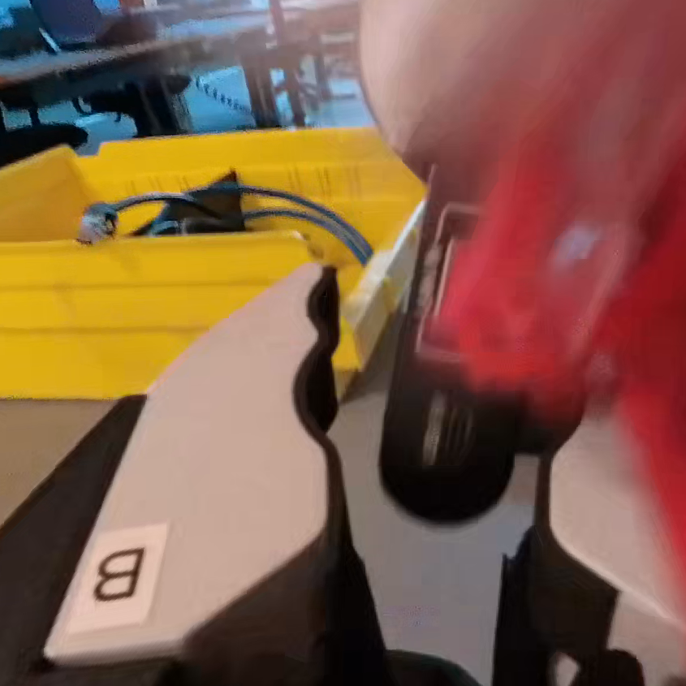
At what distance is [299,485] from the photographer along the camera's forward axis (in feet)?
0.264

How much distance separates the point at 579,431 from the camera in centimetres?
8.3

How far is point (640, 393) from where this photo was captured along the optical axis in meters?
0.080

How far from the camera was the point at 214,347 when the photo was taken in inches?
4.22

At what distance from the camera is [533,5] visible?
52 mm

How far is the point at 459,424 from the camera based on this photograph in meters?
0.095

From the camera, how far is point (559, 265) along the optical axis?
0.212 feet

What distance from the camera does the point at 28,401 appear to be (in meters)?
0.418
